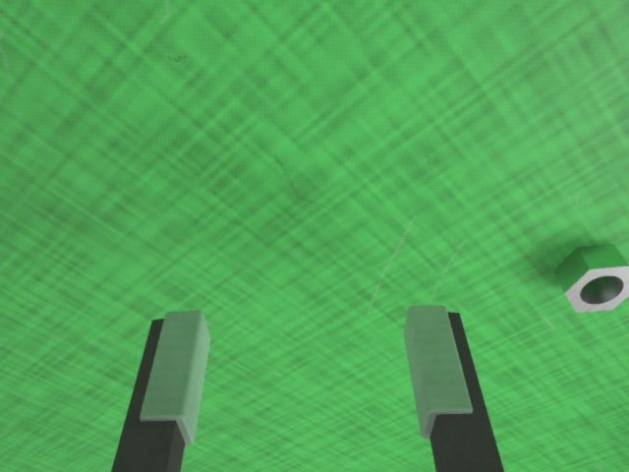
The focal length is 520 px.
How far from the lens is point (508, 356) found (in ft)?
0.644

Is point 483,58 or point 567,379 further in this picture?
point 567,379

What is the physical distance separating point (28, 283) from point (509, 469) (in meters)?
0.232

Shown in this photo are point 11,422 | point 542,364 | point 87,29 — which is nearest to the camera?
point 87,29

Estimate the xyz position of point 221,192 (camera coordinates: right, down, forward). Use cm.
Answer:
(-2.6, -1.2, 14.6)

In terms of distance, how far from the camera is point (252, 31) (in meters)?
0.117

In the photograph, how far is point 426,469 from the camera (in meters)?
0.255

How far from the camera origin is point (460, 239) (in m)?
0.158

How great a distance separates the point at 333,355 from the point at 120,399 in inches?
3.65

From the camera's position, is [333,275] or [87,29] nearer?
[87,29]

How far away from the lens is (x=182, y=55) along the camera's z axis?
0.397ft

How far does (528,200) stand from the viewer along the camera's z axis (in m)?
0.149

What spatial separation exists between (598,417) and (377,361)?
107 millimetres

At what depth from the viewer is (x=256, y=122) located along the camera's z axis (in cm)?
13.2

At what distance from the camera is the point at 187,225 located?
0.154m

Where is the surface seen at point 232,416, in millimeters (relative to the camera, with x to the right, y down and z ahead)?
(-35, 78, 223)

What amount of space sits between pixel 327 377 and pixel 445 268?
7.0cm
